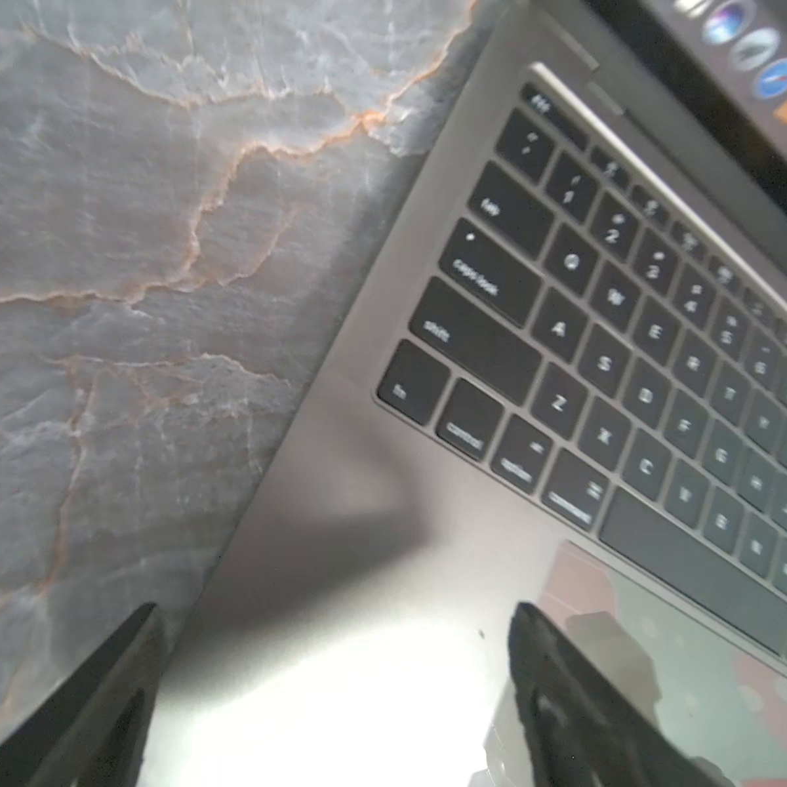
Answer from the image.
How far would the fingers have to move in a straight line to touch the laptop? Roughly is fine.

approx. 11 centimetres

